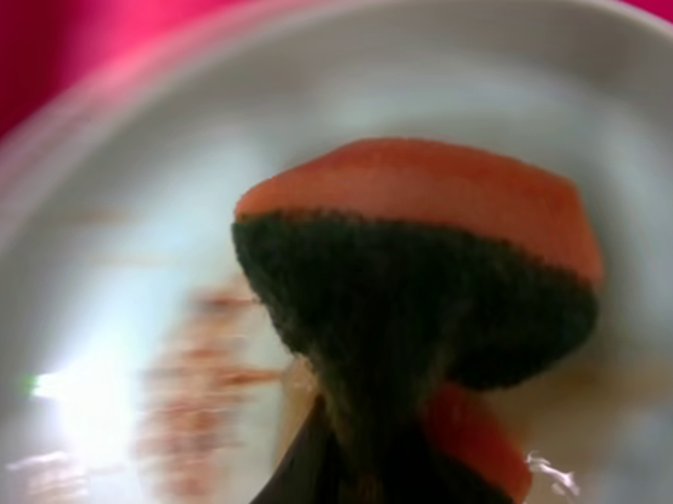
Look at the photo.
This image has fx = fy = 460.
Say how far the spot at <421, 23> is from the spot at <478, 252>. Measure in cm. 4.3
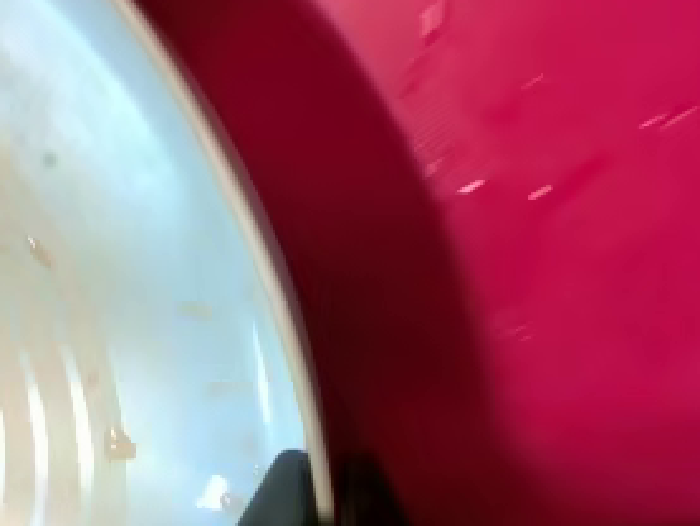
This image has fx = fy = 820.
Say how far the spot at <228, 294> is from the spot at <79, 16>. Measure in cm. 3.7
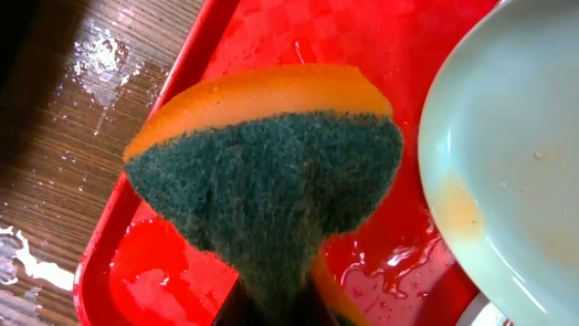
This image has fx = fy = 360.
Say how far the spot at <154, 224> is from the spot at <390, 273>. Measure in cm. 14.9
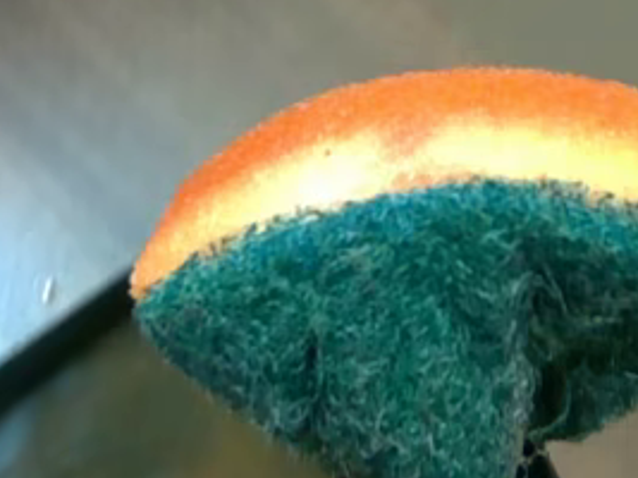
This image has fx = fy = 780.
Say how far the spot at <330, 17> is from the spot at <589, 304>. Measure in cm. 44.1
